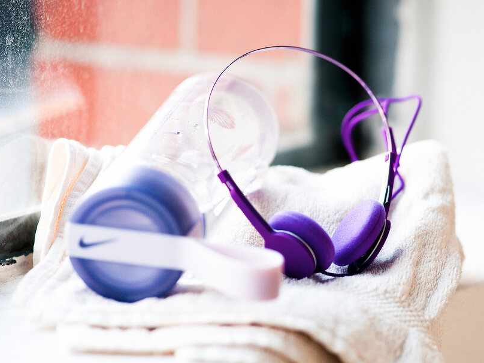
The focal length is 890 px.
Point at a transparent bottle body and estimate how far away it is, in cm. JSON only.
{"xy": [227, 135], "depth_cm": 74.7}
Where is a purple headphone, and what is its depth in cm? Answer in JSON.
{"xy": [304, 229], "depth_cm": 59.4}
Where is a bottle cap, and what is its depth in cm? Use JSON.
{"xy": [139, 214], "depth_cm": 54.9}
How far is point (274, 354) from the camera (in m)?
0.533
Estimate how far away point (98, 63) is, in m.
0.810
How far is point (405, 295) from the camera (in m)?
0.609
